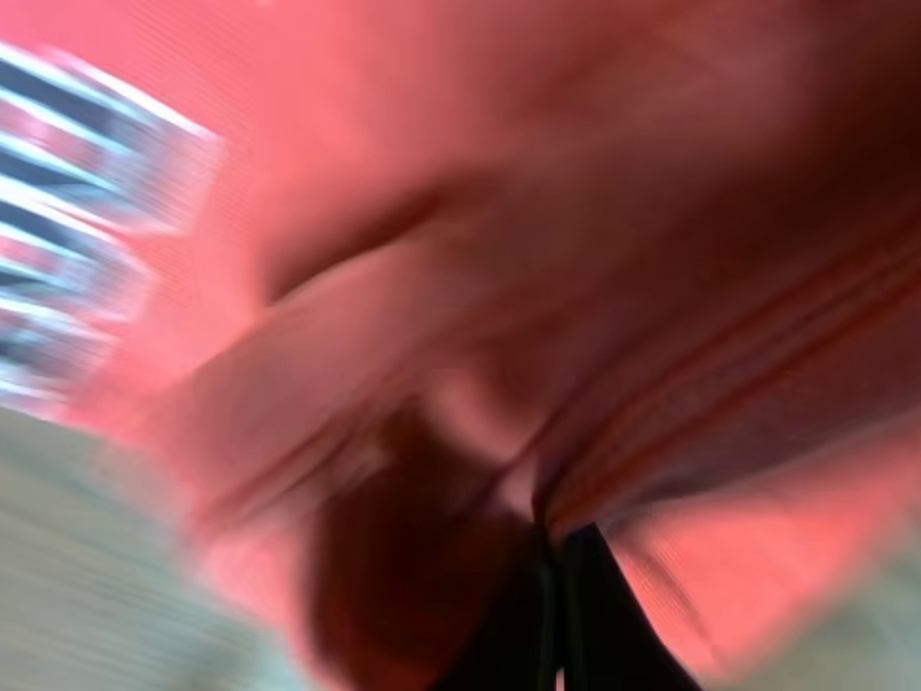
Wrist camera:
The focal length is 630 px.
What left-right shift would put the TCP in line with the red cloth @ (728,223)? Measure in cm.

3.2 cm right.

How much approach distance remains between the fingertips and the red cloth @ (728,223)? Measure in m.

0.041 m.

